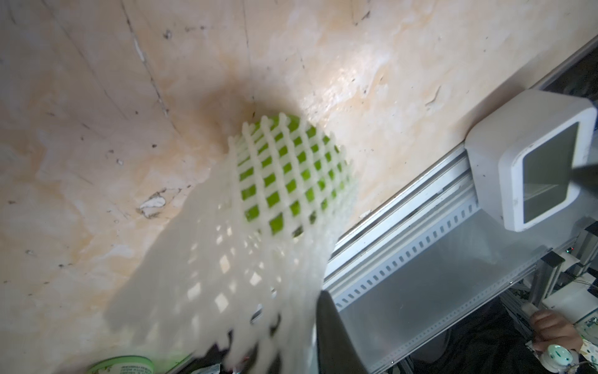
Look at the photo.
<question>Between point (377, 273) and point (178, 218), what's closest to the camera?</question>
<answer>Point (178, 218)</answer>
<question>Does point (445, 283) lie beyond 30 in of the camera? Reply YES or NO.</question>
<answer>NO</answer>
<question>How far apart, point to point, are point (377, 273) and point (527, 79)?</question>
<answer>10.1 in</answer>
<question>In the actual world, point (432, 69) is how far from point (275, 191)?</question>
<answer>6.2 in</answer>
